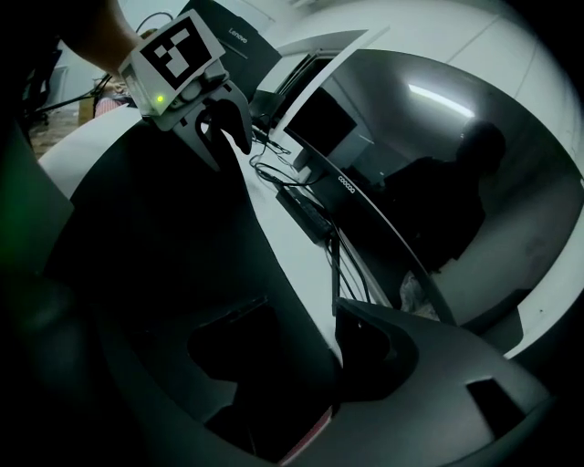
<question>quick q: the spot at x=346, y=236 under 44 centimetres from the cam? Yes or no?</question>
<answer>yes</answer>
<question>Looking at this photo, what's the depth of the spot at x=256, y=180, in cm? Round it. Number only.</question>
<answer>28</answer>
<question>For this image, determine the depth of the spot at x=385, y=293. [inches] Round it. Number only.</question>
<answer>10</answer>
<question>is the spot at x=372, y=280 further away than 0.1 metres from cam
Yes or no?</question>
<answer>yes</answer>
